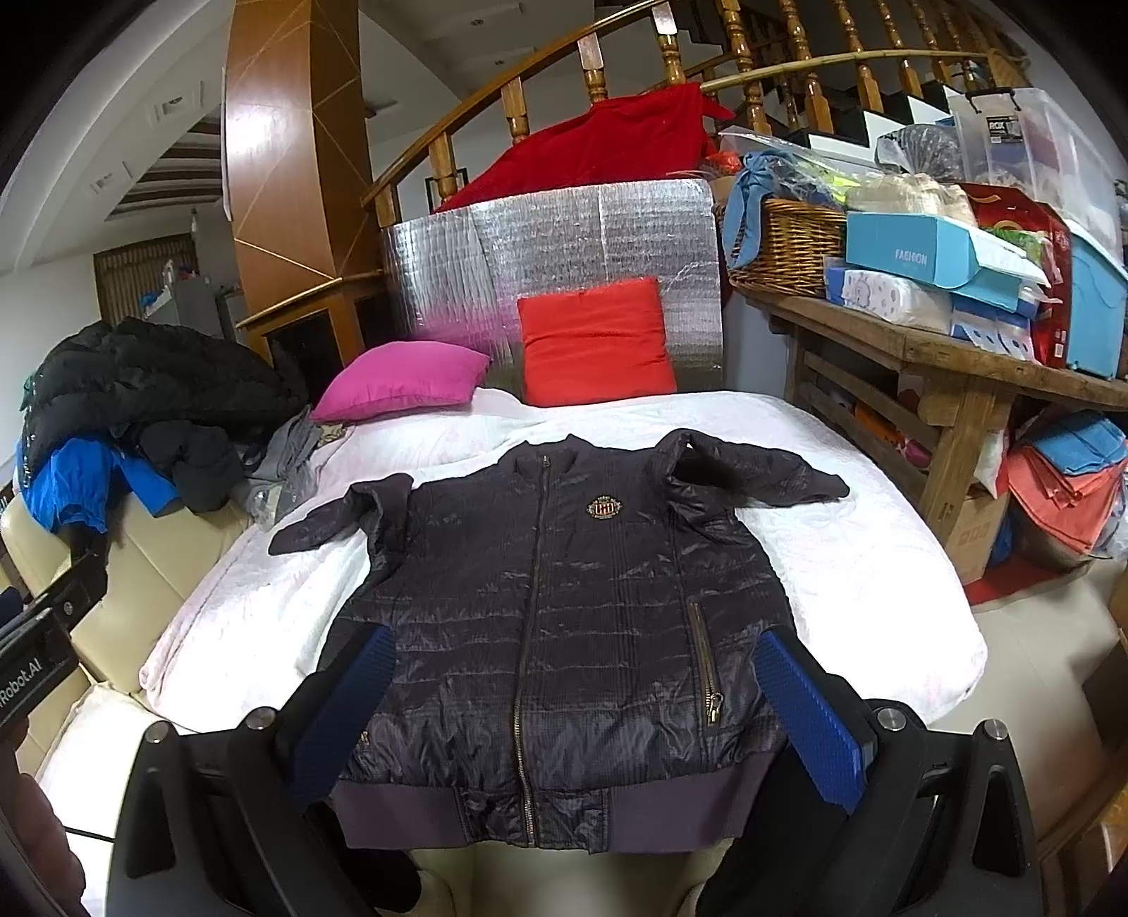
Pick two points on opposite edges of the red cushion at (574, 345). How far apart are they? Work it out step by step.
Actual span ≈ 37.8 cm
Edge pixels: (524, 352), (665, 334)
Apparent span = √((665 - 524)² + (352 - 334)²) = 142 px
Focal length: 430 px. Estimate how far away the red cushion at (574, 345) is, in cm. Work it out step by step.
Distance from the camera = focal length · actual span / apparent span = 430 · 37.8 / 142 = 114.5 cm
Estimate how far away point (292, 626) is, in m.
0.47
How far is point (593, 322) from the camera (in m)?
1.09
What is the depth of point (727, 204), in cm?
69.0
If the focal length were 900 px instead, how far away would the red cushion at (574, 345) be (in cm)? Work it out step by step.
Distance from the camera = focal length · actual span / apparent span = 900 · 37.8 / 142 = 239.6 cm
